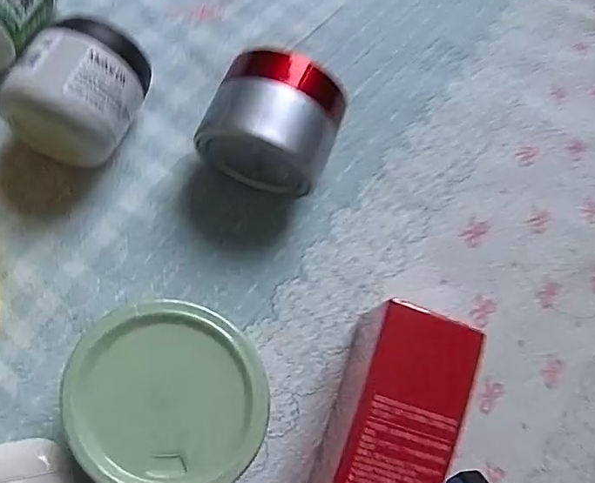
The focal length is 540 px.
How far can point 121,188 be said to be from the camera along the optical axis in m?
0.220

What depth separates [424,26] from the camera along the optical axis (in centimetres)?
28.3

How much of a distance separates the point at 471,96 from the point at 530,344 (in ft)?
0.431

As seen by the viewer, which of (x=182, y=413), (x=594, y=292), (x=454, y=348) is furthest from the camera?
(x=594, y=292)

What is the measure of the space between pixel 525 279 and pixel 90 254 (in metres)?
0.201

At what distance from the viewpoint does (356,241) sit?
0.770 feet

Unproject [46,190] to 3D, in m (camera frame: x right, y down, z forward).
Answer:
(-0.107, -0.025, 0.213)

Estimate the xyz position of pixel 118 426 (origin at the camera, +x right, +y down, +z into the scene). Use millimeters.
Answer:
(-56, 59, 156)

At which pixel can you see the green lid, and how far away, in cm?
(165, 401), 16.2 cm

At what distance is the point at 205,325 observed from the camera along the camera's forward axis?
170 millimetres

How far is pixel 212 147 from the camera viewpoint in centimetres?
21.1

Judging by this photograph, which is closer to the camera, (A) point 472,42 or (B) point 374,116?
(B) point 374,116

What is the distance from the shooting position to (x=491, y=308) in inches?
9.37

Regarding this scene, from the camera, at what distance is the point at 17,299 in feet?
0.644

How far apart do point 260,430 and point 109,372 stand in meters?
0.052

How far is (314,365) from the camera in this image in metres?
0.216

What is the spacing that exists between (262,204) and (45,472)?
0.142 meters
